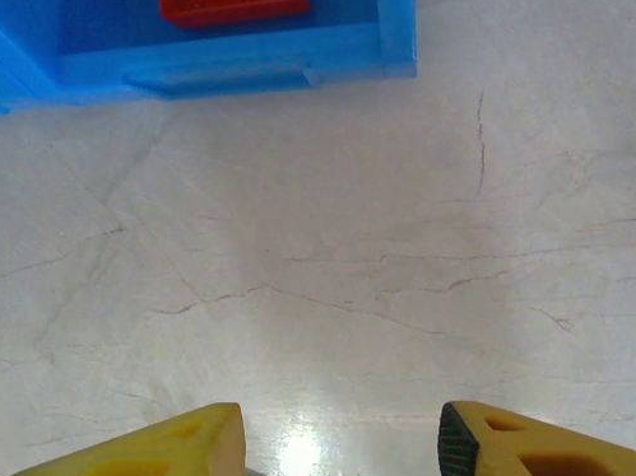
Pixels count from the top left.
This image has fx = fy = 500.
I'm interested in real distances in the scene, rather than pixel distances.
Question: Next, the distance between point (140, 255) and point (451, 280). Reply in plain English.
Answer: My estimate is 160 mm.

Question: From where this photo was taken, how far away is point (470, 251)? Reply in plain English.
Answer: I'd say 232 mm.

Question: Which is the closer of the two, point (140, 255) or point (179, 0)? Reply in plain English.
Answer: Point (179, 0), I think.

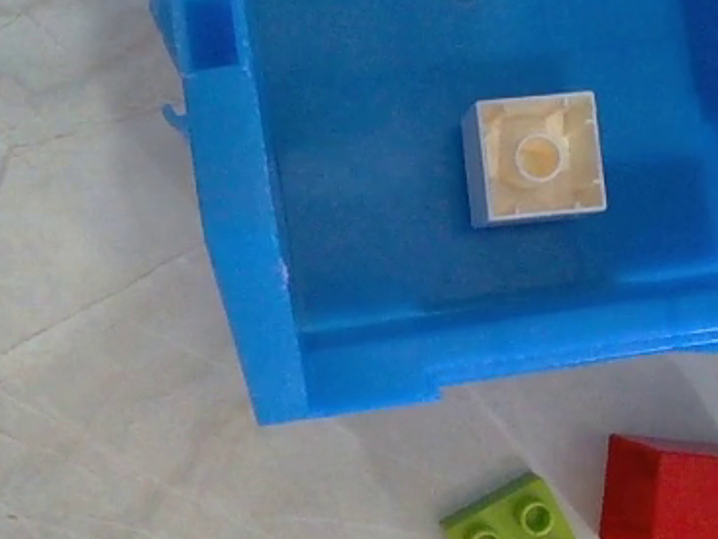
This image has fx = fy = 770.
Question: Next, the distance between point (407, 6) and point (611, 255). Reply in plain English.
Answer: My estimate is 94 mm.

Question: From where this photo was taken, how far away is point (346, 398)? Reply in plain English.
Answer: I'd say 167 mm.

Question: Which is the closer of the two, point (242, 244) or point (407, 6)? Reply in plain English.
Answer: Point (242, 244), I think.

